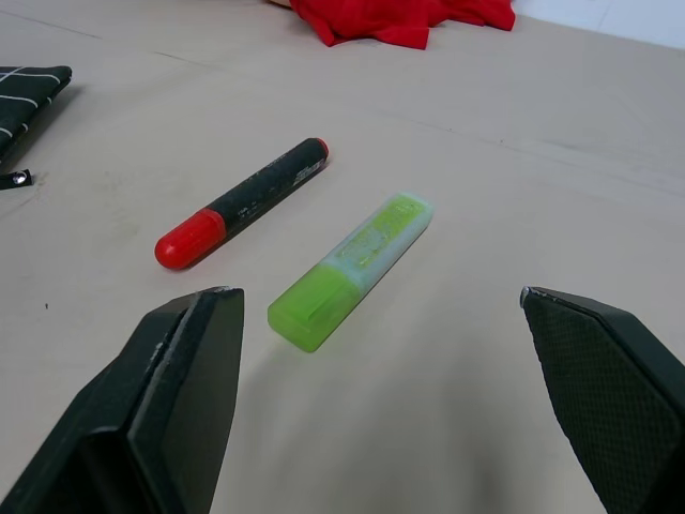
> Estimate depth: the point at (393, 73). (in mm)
383
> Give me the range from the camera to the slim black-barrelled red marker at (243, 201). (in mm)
204
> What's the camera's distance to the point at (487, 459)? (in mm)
128
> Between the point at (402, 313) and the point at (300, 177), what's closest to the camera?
point at (402, 313)
